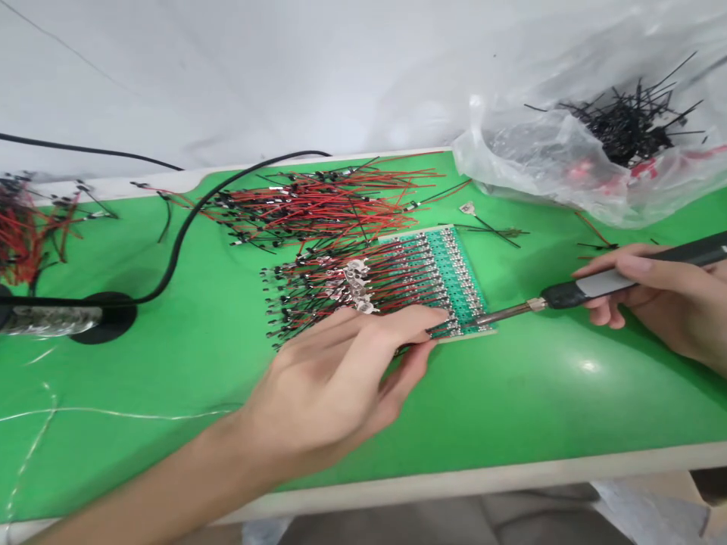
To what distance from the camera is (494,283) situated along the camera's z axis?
19.7 cm

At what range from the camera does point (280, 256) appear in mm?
236

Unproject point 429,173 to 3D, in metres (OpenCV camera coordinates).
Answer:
(0.066, -0.132, 0.234)

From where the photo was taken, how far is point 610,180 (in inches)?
5.81

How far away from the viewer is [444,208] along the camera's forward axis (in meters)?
0.225

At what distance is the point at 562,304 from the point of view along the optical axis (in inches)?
5.53

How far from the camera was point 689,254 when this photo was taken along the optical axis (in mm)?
115

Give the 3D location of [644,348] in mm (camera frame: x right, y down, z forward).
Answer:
(228, 82, 158)

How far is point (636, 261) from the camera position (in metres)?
0.116

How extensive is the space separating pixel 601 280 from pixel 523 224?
10.0 cm

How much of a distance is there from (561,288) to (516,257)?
64 millimetres

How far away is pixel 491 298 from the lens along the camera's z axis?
194 millimetres

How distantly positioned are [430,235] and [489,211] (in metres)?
0.072

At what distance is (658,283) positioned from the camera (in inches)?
4.25

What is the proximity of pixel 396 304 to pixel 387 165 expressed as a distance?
7.40 inches

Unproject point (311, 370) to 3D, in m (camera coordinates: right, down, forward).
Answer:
(-0.021, 0.056, 0.109)
